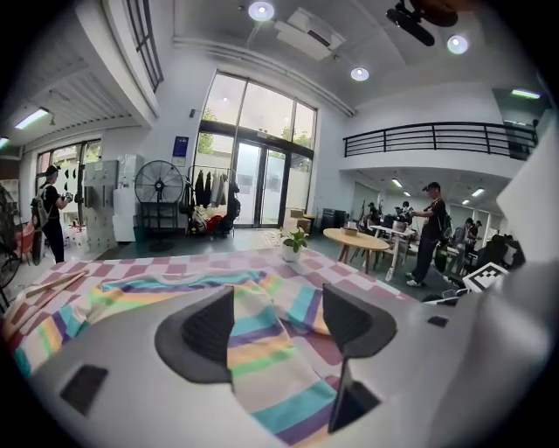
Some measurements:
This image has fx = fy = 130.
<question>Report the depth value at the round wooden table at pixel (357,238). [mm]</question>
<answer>1065 mm</answer>
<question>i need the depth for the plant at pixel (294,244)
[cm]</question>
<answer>48.3 cm</answer>
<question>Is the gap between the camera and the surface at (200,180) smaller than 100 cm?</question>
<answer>no</answer>
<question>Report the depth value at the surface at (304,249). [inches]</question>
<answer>26.3 in</answer>
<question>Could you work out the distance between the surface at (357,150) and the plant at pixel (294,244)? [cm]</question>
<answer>524.2 cm</answer>
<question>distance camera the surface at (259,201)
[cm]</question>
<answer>370.2 cm</answer>
